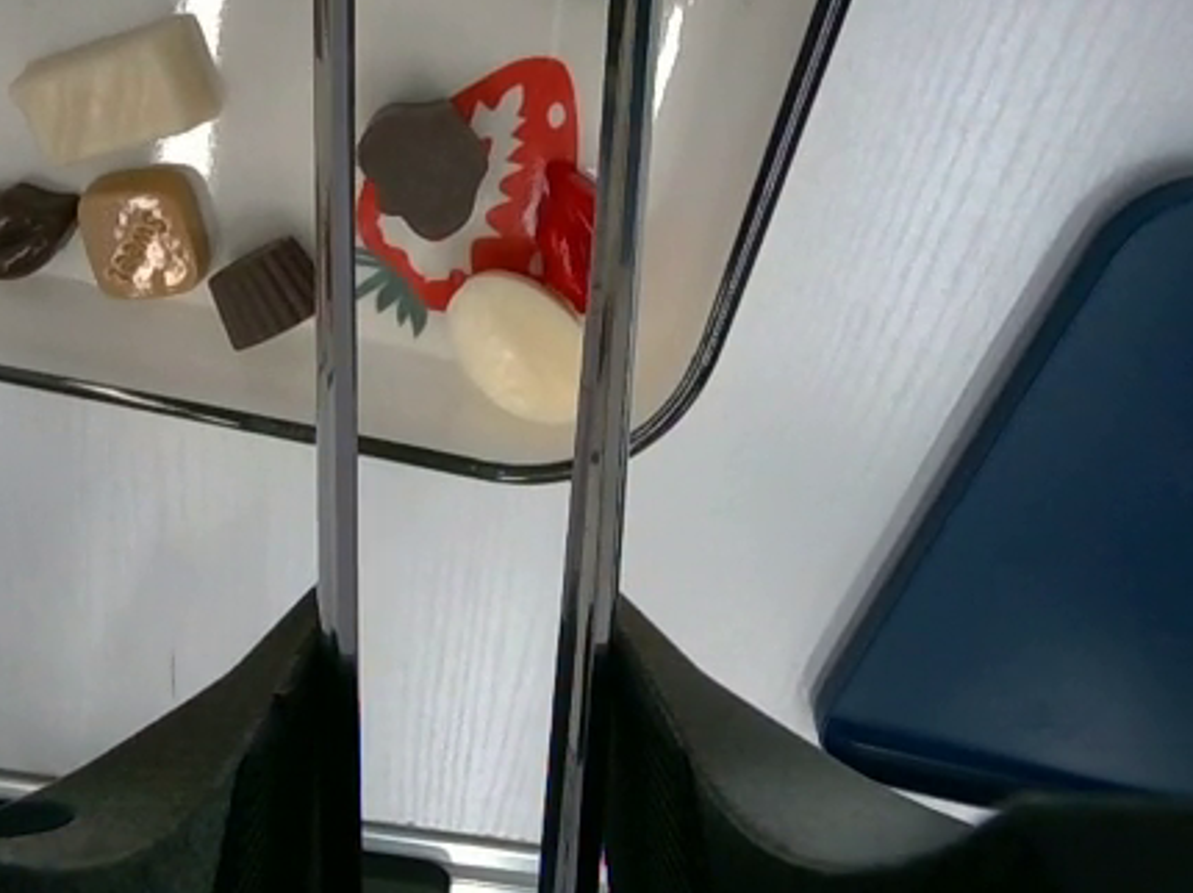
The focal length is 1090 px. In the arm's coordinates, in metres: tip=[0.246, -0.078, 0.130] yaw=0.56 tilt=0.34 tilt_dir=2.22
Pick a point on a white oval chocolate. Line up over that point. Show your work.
White oval chocolate: at (522, 345)
Where the gripper would land: (482, 329)
Gap right in the image ~ 0.010 m
Gap up in the image ~ -0.004 m
Image right, in the arm's axes = (cos(yaw), sin(yaw)) = (cos(0.56), sin(0.56)) = (0.847, 0.531)
Image up, in the arm's axes = (-sin(yaw), cos(yaw)) = (-0.531, 0.847)
Move = gap right * image right + gap up * image up = 0.010 * (0.847, 0.531) + (-0.004) * (-0.531, 0.847) = (0.011, 0.002) m
New position = tip + move = (0.246, -0.078) + (0.011, 0.002) = (0.257, -0.076) m
Distance to move = sqrt(0.011**2 + 0.002**2) = 0.011 m
Lined up already (within 0.02 m)? 0.011 < 0.02, so yes
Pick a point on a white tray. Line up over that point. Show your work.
White tray: at (714, 90)
Where the gripper would land: (482, 329)
Gap right in the image ~ 0.048 m
Gap up in the image ~ 0.048 m
Image right, in the arm's axes = (cos(yaw), sin(yaw)) = (cos(0.56), sin(0.56)) = (0.847, 0.531)
Image up, in the arm's axes = (-sin(yaw), cos(yaw)) = (-0.531, 0.847)
Move = gap right * image right + gap up * image up = 0.048 * (0.847, 0.531) + 0.048 * (-0.531, 0.847) = (0.015, 0.066) m
New position = tip + move = (0.246, -0.078) + (0.015, 0.066) = (0.261, -0.012) m
Distance to move = sqrt(0.015**2 + 0.066**2) = 0.068 m
Lined up already (within 0.02 m)? 0.068 >= 0.02, so no
